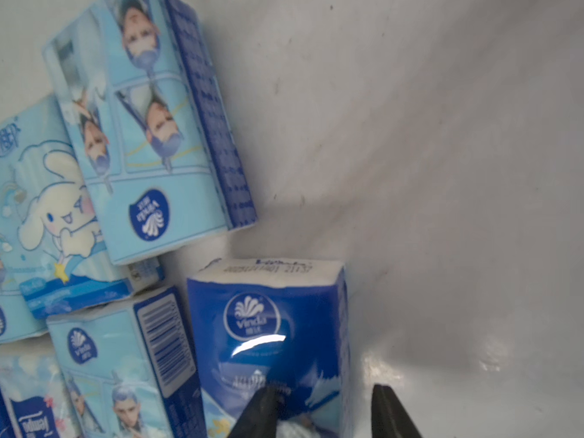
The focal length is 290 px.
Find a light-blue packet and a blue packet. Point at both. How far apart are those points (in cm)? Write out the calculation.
Light-blue packet: pixel (127, 61), depth ≈ 8.5 cm
Blue packet: pixel (268, 308), depth ≈ 8.3 cm
Difference across the image ≈ 8.0 cm
Depth difference = 8.5 - 8.3 = 0.2 cm
Straight-line distance = √(difference across the image² + depth difference²) = √(8.0² + 0.2²) = 8.0 cm
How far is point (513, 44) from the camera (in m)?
0.080
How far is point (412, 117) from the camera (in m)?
0.091
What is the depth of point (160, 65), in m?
0.084
